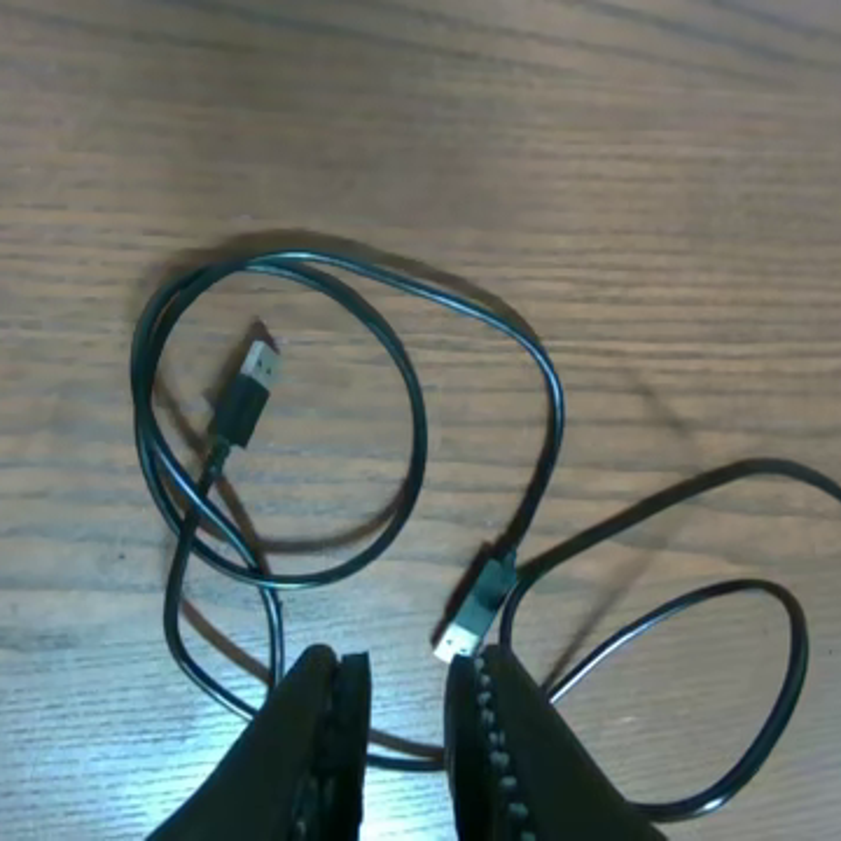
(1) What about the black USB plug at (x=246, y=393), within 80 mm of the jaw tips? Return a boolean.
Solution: False
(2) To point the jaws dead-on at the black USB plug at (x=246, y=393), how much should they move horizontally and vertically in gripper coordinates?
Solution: Left by 52 mm and down by 27 mm
